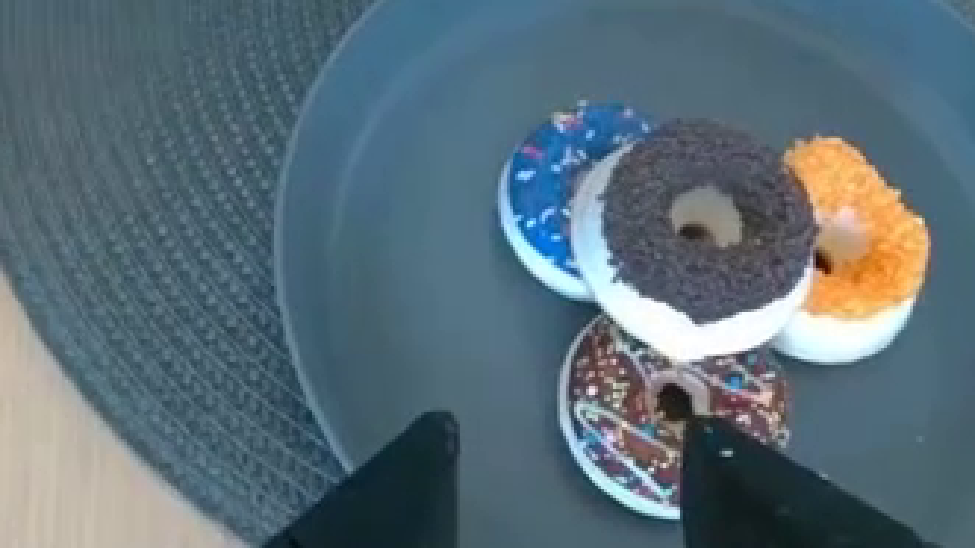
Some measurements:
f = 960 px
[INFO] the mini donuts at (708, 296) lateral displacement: right: 1.3in
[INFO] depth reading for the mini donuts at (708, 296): 7.3in
